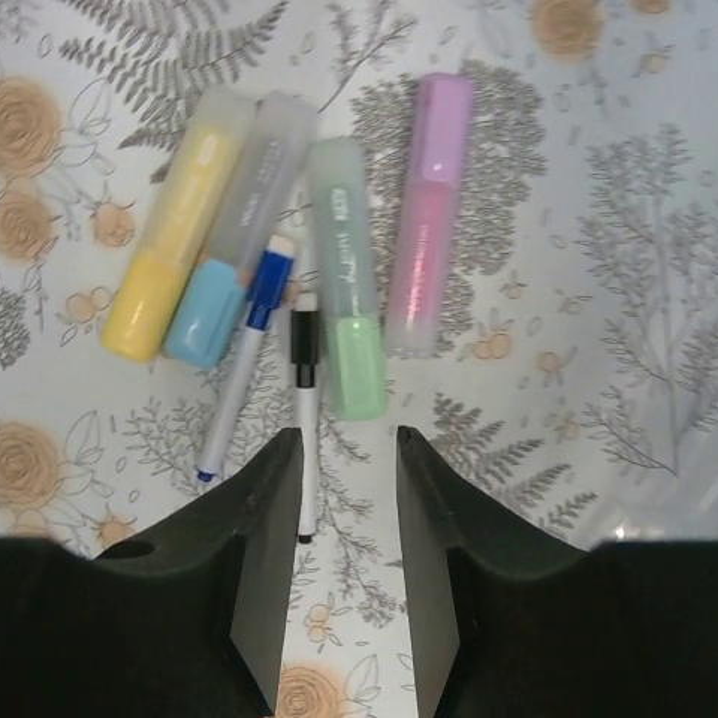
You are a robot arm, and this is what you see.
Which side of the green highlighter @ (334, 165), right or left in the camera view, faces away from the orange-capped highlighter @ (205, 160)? Right
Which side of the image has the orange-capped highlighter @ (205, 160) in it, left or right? Left
